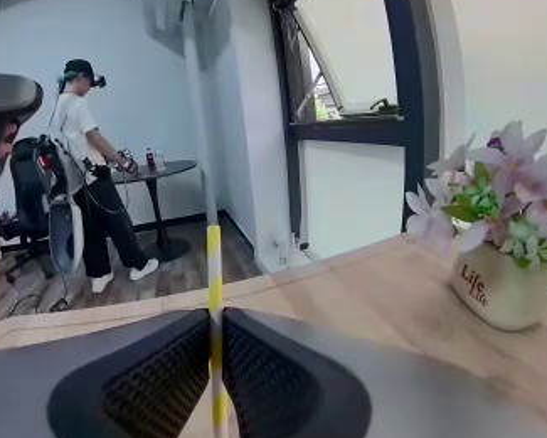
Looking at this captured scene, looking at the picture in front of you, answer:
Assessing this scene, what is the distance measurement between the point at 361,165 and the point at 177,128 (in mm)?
1820

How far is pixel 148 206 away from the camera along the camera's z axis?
238.0cm

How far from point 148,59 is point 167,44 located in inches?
9.19

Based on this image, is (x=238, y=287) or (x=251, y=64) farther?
(x=251, y=64)

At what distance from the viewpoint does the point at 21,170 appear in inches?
50.58

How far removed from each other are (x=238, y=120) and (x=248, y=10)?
0.680 metres

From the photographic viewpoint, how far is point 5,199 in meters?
1.719

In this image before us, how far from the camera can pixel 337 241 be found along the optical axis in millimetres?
1451

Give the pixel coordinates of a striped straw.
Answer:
[216, 263]

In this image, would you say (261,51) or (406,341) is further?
(261,51)

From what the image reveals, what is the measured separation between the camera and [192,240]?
2317 mm

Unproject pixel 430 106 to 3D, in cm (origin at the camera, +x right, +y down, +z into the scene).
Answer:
(48.2, -31.7, 69.0)

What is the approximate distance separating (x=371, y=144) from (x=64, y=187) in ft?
5.382

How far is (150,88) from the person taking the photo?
2003 millimetres

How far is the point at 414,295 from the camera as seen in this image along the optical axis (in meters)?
0.300

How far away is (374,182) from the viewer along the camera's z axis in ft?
3.514

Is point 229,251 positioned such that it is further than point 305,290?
Yes

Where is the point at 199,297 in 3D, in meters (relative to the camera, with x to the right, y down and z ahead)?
(-0.097, 0.108, 0.332)
